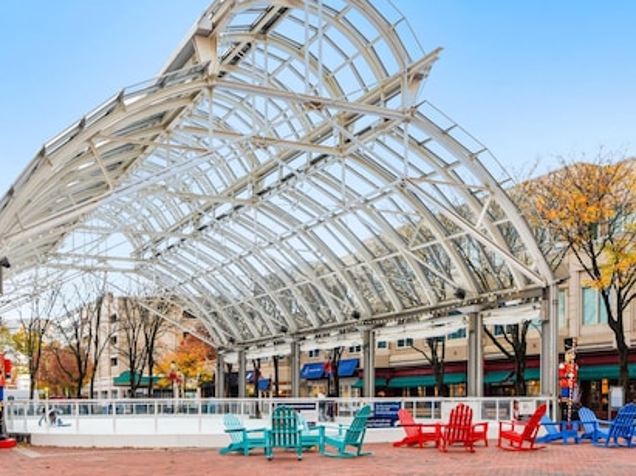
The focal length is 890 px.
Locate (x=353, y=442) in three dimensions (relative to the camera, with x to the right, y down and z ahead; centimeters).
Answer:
(72, 414, 1788)

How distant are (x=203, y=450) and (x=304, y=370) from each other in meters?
39.1

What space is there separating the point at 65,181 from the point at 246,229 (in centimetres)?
1129

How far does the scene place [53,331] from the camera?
53.6 m

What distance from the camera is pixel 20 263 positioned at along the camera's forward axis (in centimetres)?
3650

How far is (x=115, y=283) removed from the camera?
4726cm

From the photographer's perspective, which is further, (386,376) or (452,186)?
(386,376)

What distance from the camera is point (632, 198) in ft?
104

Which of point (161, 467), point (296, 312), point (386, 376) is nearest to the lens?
point (161, 467)

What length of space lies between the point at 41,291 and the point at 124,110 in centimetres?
1938

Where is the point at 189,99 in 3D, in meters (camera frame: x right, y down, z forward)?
(-3.34, -3.60, 23.02)

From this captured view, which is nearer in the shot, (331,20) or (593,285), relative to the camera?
(331,20)

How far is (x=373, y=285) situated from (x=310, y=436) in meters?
17.3

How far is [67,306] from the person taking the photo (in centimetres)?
4905

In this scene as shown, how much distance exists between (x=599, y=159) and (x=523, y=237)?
18.6 feet

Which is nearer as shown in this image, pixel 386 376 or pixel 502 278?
pixel 502 278

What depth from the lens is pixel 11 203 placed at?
20756 millimetres

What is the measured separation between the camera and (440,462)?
16336mm

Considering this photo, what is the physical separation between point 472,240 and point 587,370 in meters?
11.4

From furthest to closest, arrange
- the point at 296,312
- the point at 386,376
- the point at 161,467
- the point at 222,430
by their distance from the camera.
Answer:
the point at 386,376
the point at 296,312
the point at 222,430
the point at 161,467

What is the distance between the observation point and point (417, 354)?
49.0 meters

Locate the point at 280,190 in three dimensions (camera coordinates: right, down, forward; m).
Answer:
(-1.26, -1.59, 29.93)

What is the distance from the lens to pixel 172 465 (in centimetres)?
1546
